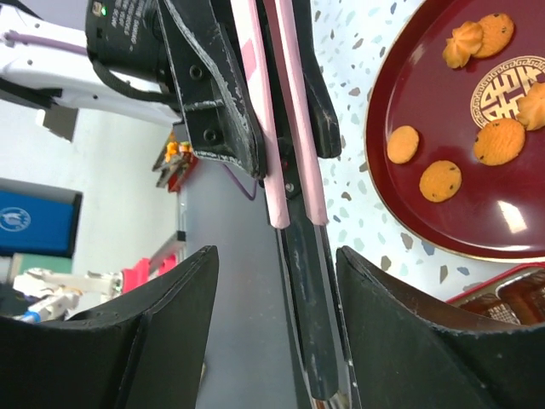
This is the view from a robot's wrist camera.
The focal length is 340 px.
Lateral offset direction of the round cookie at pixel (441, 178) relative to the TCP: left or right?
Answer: Should be right.
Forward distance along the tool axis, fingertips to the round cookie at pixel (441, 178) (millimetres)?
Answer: It's 156 mm.
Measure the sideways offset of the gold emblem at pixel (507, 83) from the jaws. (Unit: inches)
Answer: 8.3 in right, approximately.
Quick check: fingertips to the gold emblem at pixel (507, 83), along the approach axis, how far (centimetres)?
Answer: Around 20.1 cm to go.
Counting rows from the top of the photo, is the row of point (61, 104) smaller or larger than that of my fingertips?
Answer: The row number is smaller for point (61, 104).
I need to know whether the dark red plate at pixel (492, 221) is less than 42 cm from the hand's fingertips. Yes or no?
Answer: Yes.
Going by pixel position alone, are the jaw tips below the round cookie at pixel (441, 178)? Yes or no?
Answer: Yes.
